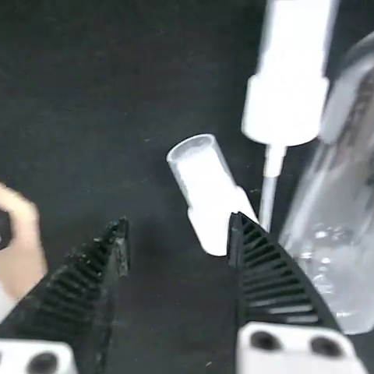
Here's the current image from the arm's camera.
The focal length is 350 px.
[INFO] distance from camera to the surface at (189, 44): 0.116m
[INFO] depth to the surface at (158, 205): 0.144m
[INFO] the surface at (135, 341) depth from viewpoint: 0.179m
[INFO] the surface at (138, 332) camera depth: 0.177m
